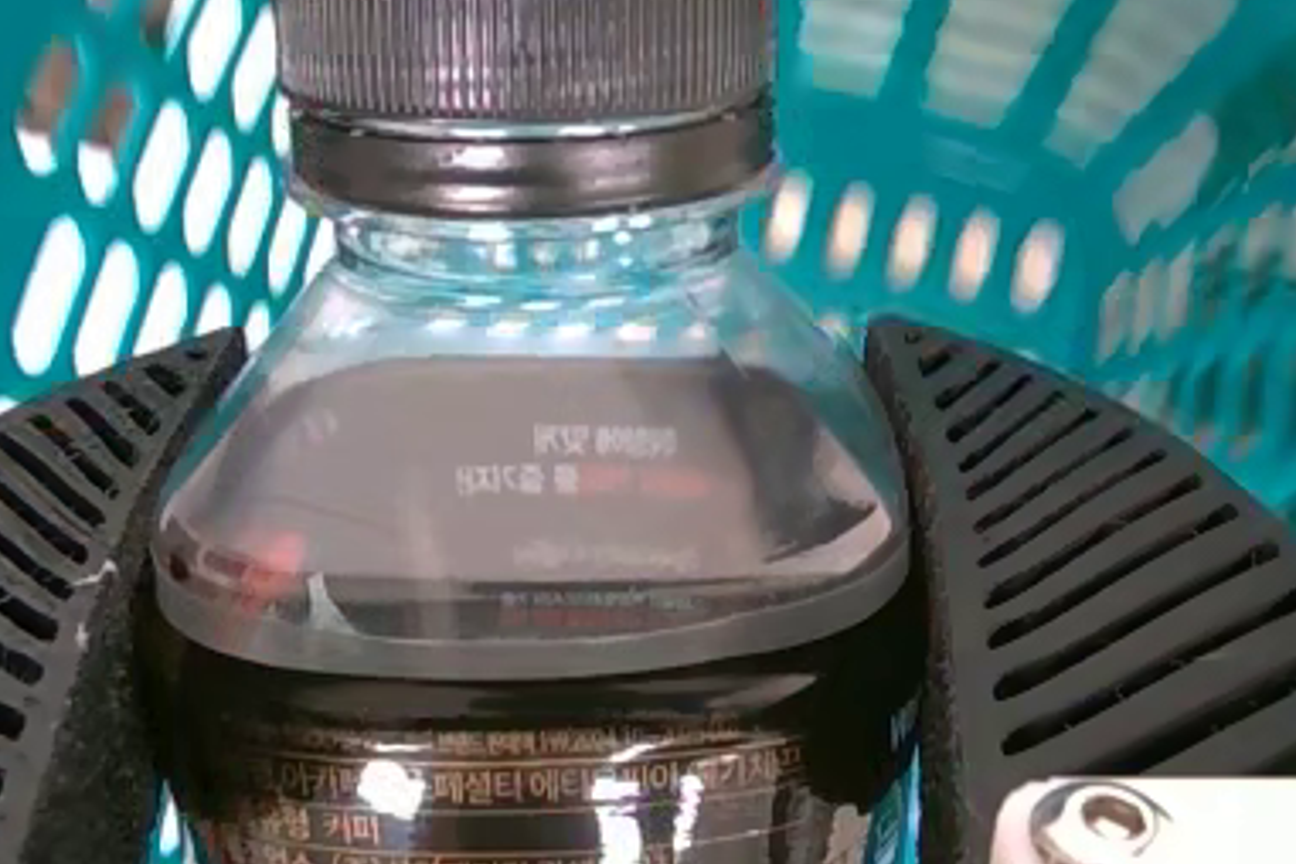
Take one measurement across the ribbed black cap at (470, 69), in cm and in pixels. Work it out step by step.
Actual size ≈ 3.6 cm
Edge pixels: (280, 69), (770, 69)
Apparent size = 770 - 280 = 490 px
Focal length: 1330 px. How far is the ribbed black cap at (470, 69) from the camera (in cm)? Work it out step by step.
Depth = focal length * actual size / apparent size = 1330 * 3.6 / 490 = 9.8 cm
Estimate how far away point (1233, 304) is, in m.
0.255
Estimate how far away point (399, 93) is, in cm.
9.1
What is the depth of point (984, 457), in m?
0.106
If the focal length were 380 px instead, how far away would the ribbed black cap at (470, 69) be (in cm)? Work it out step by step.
Depth = focal length * actual size / apparent size = 380 * 3.6 / 490 = 2.8 cm
